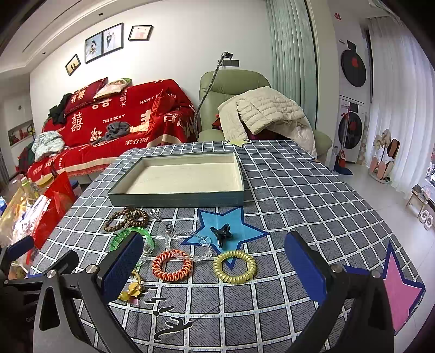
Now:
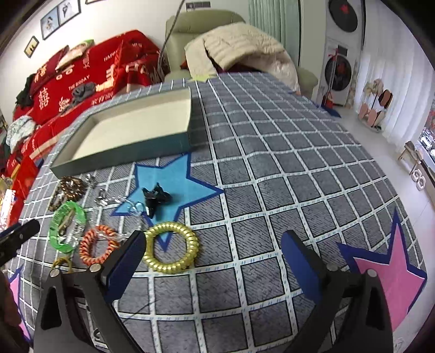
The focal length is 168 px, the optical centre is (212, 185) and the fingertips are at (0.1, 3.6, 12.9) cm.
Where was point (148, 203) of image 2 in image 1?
[219, 237]
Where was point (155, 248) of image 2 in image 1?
[223, 268]
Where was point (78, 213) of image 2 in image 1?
[148, 239]
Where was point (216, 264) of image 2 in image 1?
[268, 277]
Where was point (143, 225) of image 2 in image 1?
[212, 252]
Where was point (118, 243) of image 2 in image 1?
[194, 263]
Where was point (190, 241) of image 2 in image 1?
[251, 262]
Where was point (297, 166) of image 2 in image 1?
[315, 218]
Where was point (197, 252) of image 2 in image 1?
[255, 270]
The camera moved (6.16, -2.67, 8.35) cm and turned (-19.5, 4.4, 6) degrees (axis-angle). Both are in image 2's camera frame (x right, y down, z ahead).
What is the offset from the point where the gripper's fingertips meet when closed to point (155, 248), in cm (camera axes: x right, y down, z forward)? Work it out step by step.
Same point in image 1: (223, 268)
Lens distortion: too large to triangulate
Estimated depth: about 14.8 cm
Right of the camera: about -5.6 cm
Down from the camera: about 6.2 cm
Offset = (right, down, depth) - fingertips = (-5.6, 6.2, 14.8) - (0.1, 3.6, 12.9) = (-5.7, 2.6, 1.9) cm
Would closing now pinch that exact spot? no
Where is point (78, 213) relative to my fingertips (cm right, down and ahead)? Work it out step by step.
Same point in image 1: (148, 239)
Lens distortion: too large to triangulate
Estimated depth: about 16.7 cm
Right of the camera: about -17.9 cm
Down from the camera: about 3.7 cm
Offset = (right, down, depth) - fingertips = (-17.9, 3.7, 16.7) - (0.1, 3.6, 12.9) = (-18.0, 0.1, 3.8) cm
Would closing now pinch that exact spot? no
